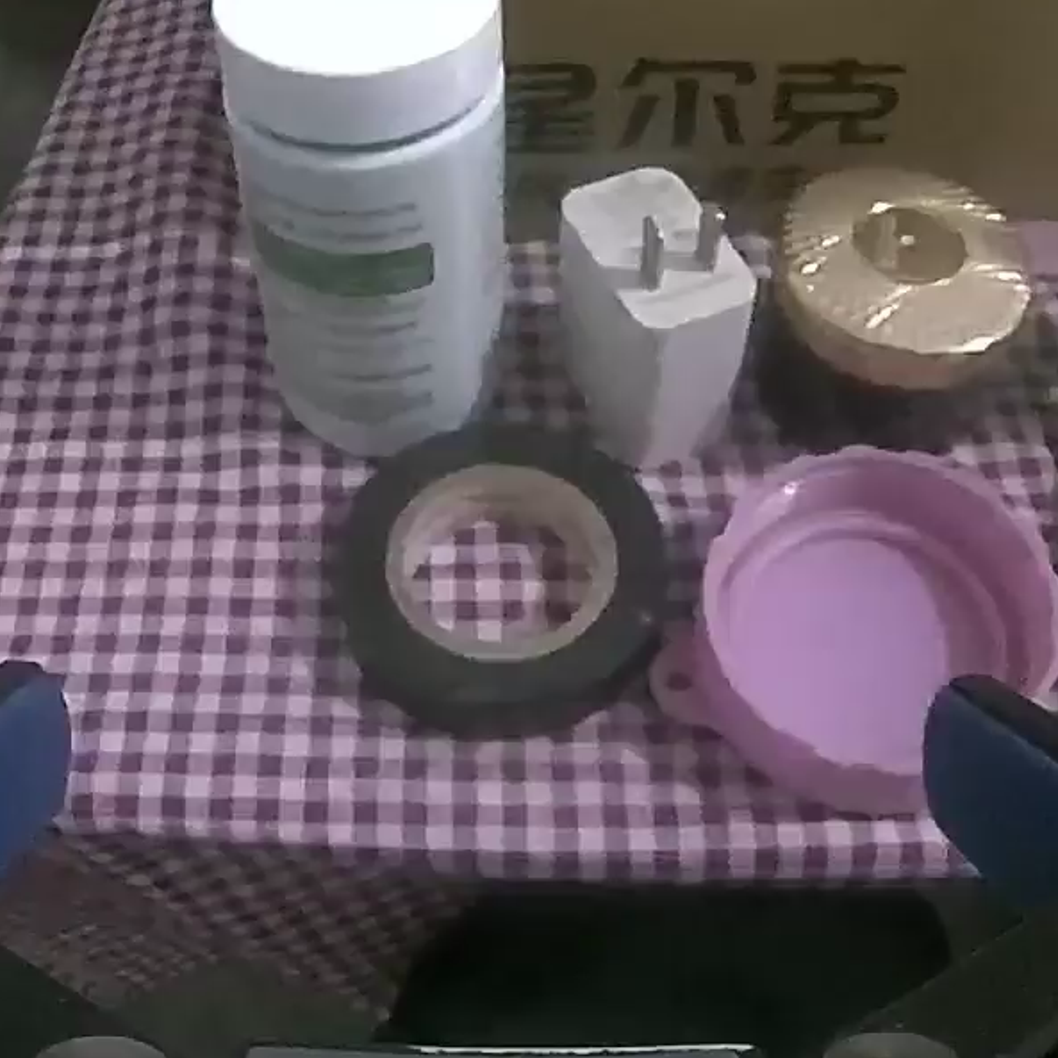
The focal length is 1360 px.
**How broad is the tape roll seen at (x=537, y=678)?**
65mm

